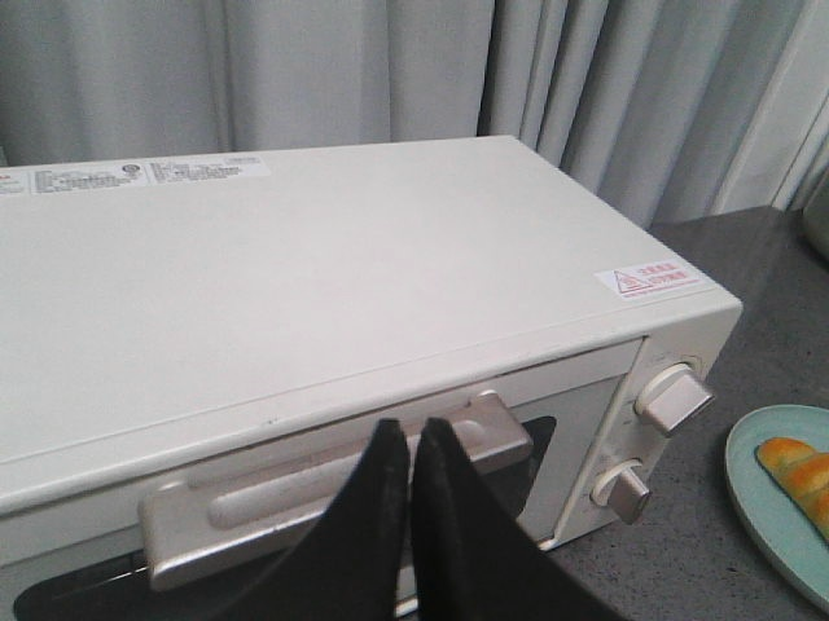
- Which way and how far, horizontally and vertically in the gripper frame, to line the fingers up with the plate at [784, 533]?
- right: 25.1 centimetres / down: 23.7 centimetres
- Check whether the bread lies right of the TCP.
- yes
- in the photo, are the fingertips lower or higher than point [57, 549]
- higher
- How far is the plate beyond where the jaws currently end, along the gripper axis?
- about 24.6 centimetres
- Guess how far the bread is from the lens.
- about 45.7 centimetres
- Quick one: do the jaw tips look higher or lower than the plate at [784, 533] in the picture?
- higher
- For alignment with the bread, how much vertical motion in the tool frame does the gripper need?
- down: 21.1 centimetres
